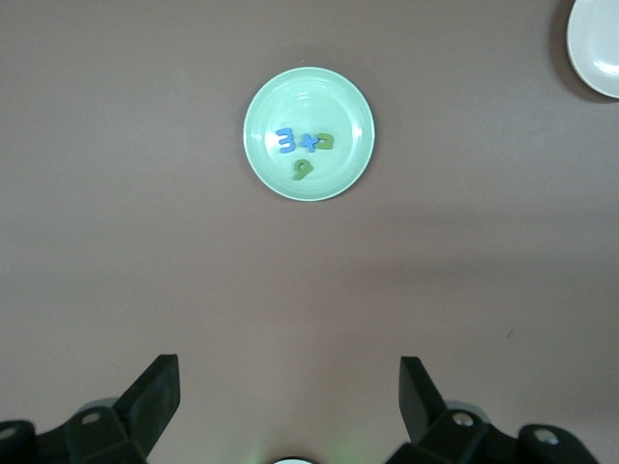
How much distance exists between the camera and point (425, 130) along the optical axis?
0.591 meters

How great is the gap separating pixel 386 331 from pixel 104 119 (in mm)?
584

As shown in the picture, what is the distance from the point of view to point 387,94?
22.94 inches

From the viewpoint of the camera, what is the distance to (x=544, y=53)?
567 mm

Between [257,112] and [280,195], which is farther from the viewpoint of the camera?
[280,195]

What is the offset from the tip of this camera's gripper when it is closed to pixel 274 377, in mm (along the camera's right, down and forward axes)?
(-59, 191, 507)

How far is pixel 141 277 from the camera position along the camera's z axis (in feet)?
2.114

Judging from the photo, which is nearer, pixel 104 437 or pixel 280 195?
pixel 104 437

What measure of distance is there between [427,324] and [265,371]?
29.7cm

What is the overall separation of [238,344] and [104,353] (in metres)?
0.245

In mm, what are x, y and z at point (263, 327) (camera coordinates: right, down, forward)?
(-86, 159, 655)

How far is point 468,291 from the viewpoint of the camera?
2.083ft

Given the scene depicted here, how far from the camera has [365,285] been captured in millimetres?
637

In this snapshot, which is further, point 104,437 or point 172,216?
point 172,216

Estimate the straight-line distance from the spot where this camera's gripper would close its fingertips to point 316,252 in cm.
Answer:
46.6

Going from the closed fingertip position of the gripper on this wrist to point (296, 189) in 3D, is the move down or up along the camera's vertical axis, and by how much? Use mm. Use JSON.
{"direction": "up", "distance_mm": 136}

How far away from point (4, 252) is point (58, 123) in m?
0.247

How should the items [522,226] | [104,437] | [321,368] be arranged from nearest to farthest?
[104,437], [522,226], [321,368]

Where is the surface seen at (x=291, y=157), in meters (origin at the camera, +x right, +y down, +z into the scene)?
(-0.033, -0.126, 0.598)

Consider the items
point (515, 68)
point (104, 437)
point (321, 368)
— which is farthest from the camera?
point (321, 368)

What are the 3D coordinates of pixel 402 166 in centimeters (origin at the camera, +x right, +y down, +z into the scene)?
(14.5, -11.1, 60.1)

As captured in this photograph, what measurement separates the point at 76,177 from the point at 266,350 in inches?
17.05

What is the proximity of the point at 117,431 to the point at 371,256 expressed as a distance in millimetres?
551

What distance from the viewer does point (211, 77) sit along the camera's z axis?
58.4 centimetres

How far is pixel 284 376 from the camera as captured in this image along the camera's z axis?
0.670 metres

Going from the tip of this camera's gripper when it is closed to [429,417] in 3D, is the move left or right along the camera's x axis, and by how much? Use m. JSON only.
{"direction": "right", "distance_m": 0.046}

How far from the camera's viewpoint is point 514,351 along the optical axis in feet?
2.138
